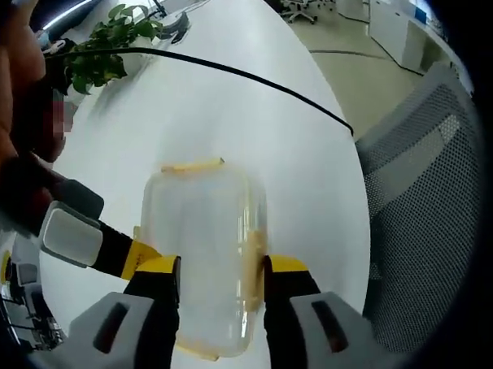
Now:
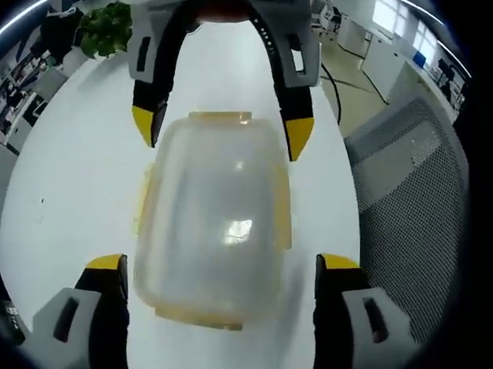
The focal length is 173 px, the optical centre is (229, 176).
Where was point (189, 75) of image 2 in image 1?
[181, 93]
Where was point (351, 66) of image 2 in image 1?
[359, 33]
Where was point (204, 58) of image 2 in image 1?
[194, 69]
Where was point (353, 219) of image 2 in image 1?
[363, 242]
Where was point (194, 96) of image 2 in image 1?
[186, 119]
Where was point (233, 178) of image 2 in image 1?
[230, 211]
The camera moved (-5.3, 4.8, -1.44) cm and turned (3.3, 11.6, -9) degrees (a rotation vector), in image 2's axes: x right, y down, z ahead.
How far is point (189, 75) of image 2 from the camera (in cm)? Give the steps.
Match in image 1: (181, 93)
Lens distortion: too large to triangulate
Estimated depth ≈ 33.1 cm
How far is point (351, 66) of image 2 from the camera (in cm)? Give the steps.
Match in image 1: (359, 33)
Lens distortion: too large to triangulate
Estimated depth ≈ 175.0 cm
